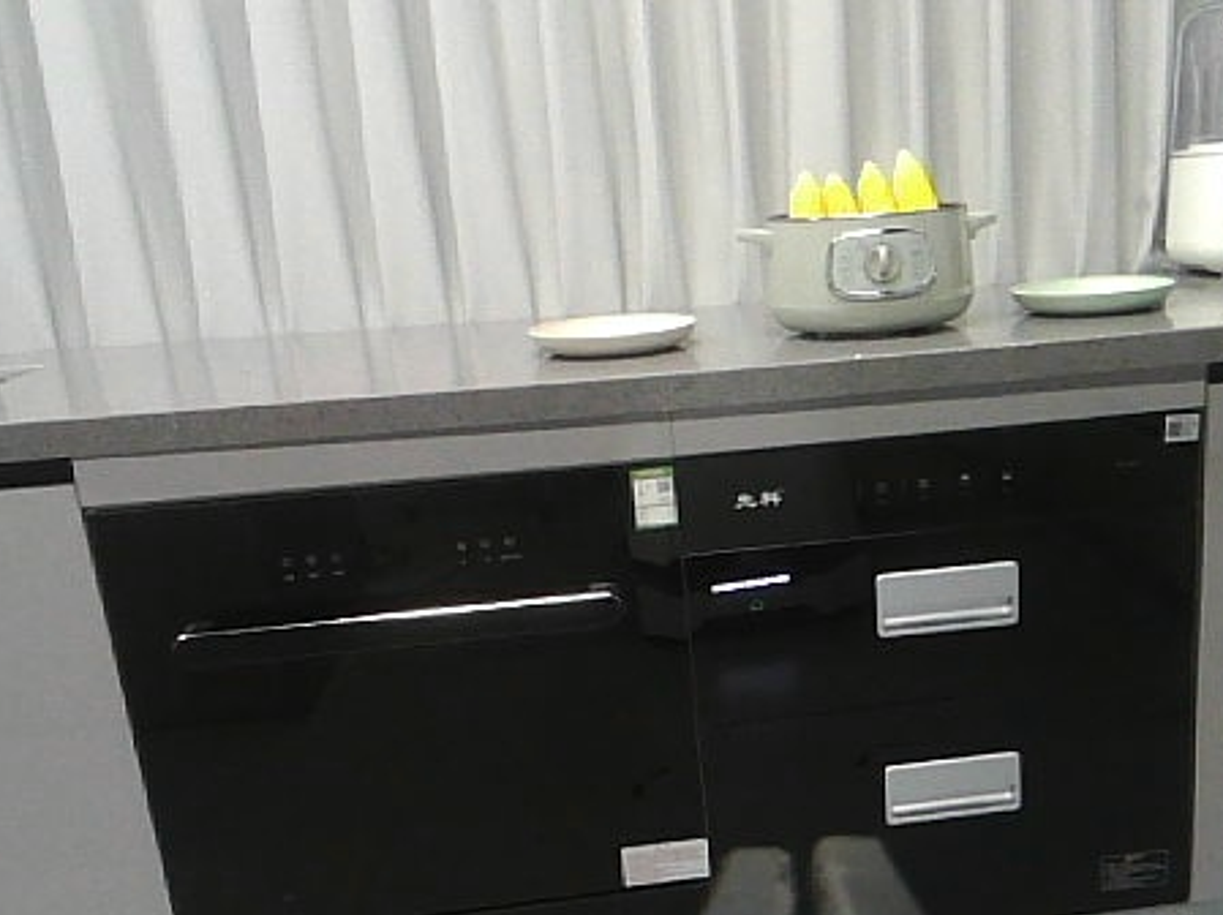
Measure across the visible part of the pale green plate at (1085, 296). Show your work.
Actual size ≈ 17.5 cm
Endpoints: (1014, 296), (1167, 296)
Size in pixels = 1167 − 1014 = 153 px
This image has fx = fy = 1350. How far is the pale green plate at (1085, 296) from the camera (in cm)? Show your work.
Depth = focal length × actual size / size in pixels = 1350 × 17.5 / 153 = 154.4 cm
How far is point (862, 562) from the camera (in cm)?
145.5
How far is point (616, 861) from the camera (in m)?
1.526
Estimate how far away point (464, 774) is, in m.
1.471
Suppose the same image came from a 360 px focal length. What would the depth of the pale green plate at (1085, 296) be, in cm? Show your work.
Depth = focal length × actual size / size in pixels = 360 × 17.5 / 153 = 41.2 cm
